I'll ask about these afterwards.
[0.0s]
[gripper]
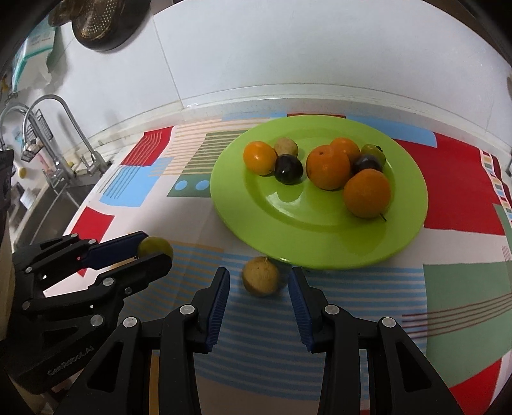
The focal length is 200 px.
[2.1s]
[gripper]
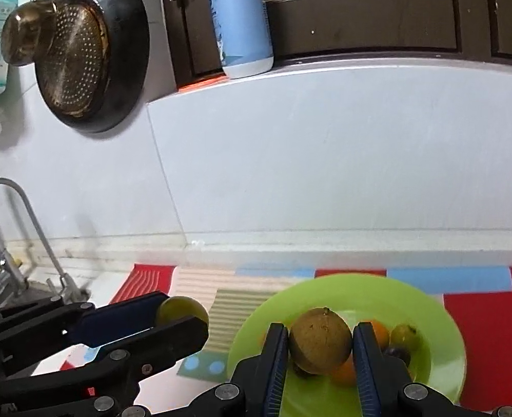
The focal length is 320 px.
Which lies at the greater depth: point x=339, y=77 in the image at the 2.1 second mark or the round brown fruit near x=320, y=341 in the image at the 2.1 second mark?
Seen from the camera, of point x=339, y=77 in the image at the 2.1 second mark and the round brown fruit near x=320, y=341 in the image at the 2.1 second mark the further one is point x=339, y=77 in the image at the 2.1 second mark.

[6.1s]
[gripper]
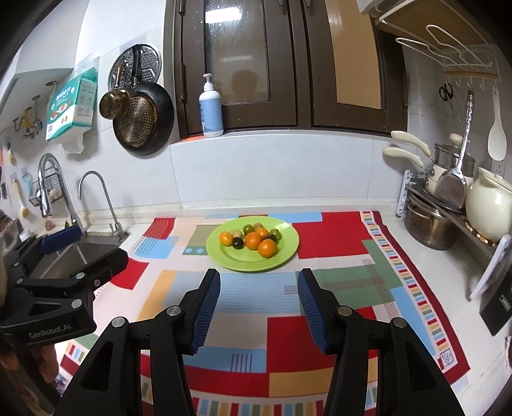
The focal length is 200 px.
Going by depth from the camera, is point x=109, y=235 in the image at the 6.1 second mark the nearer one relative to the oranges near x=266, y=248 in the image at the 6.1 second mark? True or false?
false

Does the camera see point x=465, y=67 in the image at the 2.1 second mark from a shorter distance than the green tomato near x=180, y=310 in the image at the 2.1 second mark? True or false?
false

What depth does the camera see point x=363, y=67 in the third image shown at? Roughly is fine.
The depth of point x=363, y=67 in the third image shown is 42 cm.

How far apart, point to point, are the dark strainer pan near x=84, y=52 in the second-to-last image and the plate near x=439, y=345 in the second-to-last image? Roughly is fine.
The Euclidean distance from the dark strainer pan near x=84, y=52 in the second-to-last image to the plate near x=439, y=345 in the second-to-last image measures 49 cm.

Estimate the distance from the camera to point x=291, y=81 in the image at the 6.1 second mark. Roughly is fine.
Relative to the camera, point x=291, y=81 in the image at the 6.1 second mark sits at a depth of 46 cm.

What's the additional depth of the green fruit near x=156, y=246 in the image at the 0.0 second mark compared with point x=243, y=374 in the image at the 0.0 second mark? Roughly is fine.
The camera's distance to the green fruit near x=156, y=246 in the image at the 0.0 second mark is greater than its distance to point x=243, y=374 in the image at the 0.0 second mark by 3 cm.

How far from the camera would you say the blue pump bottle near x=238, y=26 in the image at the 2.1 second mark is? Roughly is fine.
The blue pump bottle near x=238, y=26 in the image at the 2.1 second mark lies at roughly 30 cm from the camera.

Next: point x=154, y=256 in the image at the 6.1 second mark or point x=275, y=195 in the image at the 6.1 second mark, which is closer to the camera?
Between point x=154, y=256 in the image at the 6.1 second mark and point x=275, y=195 in the image at the 6.1 second mark, the one closer to the camera is point x=154, y=256 in the image at the 6.1 second mark.

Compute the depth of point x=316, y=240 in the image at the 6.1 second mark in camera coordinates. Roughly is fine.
Seen from the camera, point x=316, y=240 in the image at the 6.1 second mark lies at a depth of 48 cm.

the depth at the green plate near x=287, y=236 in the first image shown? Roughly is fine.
The distance between the lens and the green plate near x=287, y=236 in the first image shown is 14 cm.

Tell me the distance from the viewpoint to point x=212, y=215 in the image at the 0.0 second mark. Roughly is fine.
Along the camera's viewing axis, point x=212, y=215 in the image at the 0.0 second mark is 18 cm out.

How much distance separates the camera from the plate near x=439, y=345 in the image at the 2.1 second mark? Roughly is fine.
The distance from the camera to the plate near x=439, y=345 in the image at the 2.1 second mark comes out to 23 cm.

